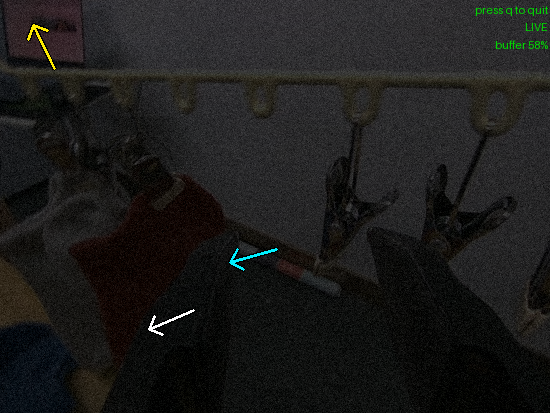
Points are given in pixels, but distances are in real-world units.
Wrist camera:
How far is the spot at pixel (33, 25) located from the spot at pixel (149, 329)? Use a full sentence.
From the spot at pixel (33, 25) to the spot at pixel (149, 329) it is 138.1 cm.
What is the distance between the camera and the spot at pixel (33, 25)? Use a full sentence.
The depth of the spot at pixel (33, 25) is 105.9 cm.
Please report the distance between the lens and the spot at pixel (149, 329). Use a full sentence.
Seen from the camera, the spot at pixel (149, 329) lies at a depth of 6.3 cm.
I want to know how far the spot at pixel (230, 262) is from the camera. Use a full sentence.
The distance between the camera and the spot at pixel (230, 262) comes out to 8.8 cm.
